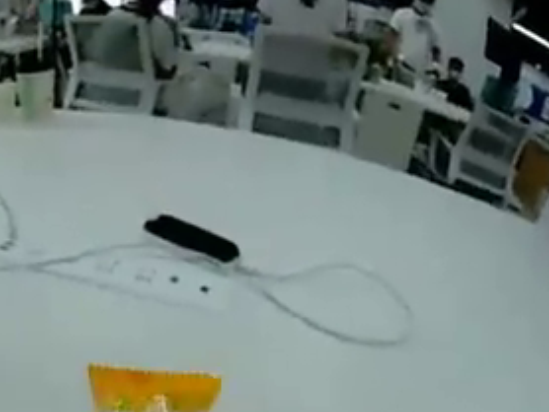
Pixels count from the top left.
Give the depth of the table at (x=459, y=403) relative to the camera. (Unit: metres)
0.34 m

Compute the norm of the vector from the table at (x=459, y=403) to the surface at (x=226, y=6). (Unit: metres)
5.88 m

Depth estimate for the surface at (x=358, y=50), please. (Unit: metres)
1.59 m

